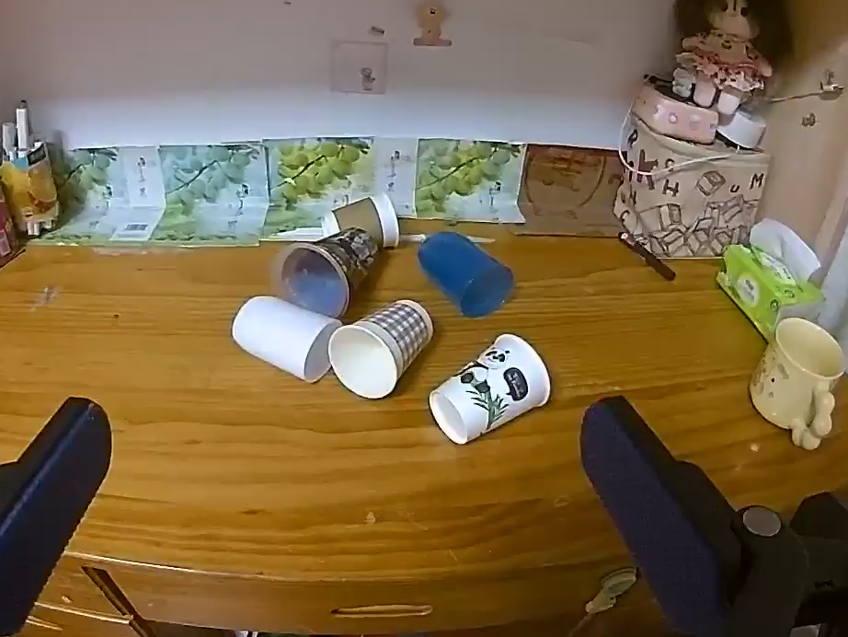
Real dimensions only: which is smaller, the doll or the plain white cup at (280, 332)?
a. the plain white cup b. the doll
a.
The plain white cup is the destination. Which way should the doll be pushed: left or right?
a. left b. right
a.
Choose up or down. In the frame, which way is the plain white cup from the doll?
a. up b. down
b.
